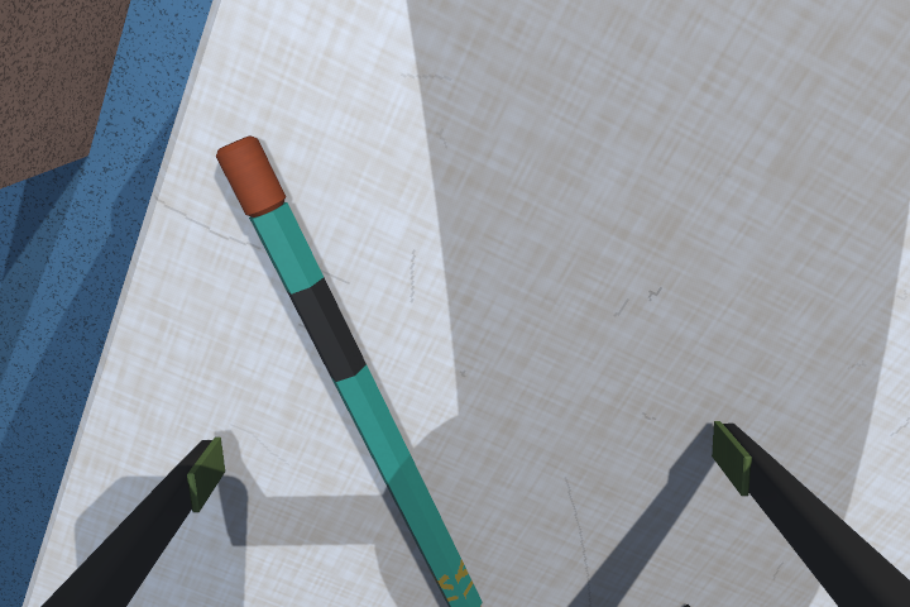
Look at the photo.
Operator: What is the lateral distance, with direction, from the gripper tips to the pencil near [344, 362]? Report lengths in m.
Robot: left 0.025
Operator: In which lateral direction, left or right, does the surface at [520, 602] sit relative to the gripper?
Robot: right
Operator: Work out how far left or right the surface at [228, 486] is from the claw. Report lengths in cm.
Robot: left 5.5
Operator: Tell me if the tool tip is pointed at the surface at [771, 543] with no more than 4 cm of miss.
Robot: No
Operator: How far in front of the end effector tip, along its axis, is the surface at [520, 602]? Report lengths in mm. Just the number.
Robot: 10
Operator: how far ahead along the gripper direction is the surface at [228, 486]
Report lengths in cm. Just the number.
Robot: 0.7
